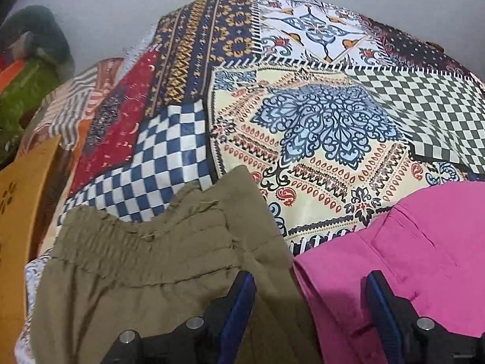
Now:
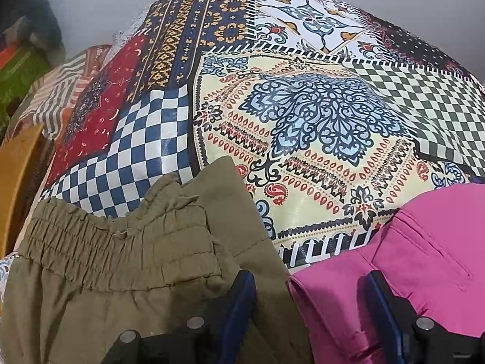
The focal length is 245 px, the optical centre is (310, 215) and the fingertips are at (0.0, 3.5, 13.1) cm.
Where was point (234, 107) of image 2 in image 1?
[246, 120]
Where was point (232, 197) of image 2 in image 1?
[248, 200]
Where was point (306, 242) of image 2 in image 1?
[313, 238]
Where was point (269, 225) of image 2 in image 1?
[280, 224]
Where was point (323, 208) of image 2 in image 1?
[327, 208]
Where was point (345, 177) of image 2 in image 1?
[346, 179]
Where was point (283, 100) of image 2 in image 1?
[289, 112]
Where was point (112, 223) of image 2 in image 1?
[139, 227]
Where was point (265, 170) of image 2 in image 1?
[275, 176]
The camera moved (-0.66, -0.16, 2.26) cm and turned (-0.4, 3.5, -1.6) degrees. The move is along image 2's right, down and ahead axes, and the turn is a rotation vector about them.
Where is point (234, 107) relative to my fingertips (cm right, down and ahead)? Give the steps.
In image 1: (246, 120)
Lens distortion: too large to triangulate
Depth by eye ≈ 17.4 cm
Right of the camera ≈ -6.1 cm
Down from the camera ≈ -8.6 cm
From the fingertips = (right, down, depth) - fingertips = (-6.1, -8.6, 17.4) - (0.0, 3.5, 13.1) = (-6.1, -12.1, 4.3) cm
Between the fingers? no
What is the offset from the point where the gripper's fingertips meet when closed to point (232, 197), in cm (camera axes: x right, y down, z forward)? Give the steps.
In image 1: (248, 200)
Lens distortion: small
With the camera's turn undone = (248, 200) rotated by (0.4, -3.5, 1.6) degrees = (232, 196)
Disparity in y = 196 - 197 = -1 px, too small to triangulate
Depth by eye ≈ 15.1 cm
Right of the camera ≈ -5.0 cm
Down from the camera ≈ -1.2 cm
From the fingertips = (right, down, depth) - fingertips = (-5.0, -1.2, 15.1) - (0.0, 3.5, 13.1) = (-5.0, -4.7, 2.0) cm
Between the fingers? no
